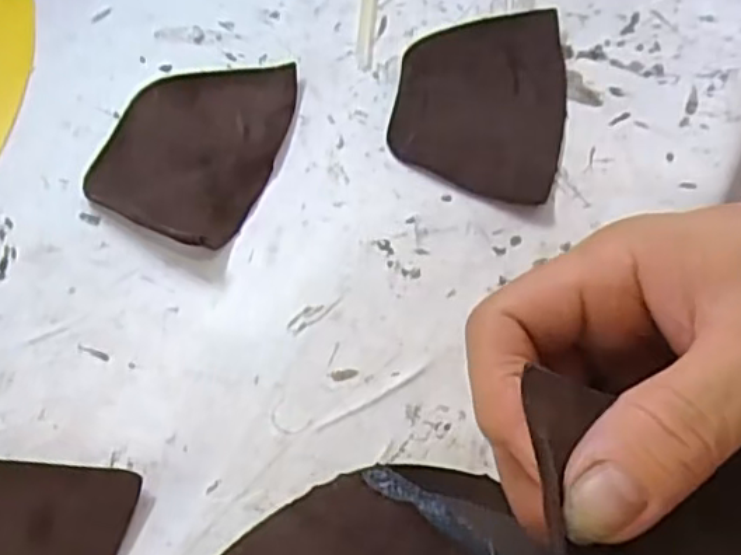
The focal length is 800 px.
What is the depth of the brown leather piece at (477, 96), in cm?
34.9
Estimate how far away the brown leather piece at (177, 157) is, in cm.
34.2
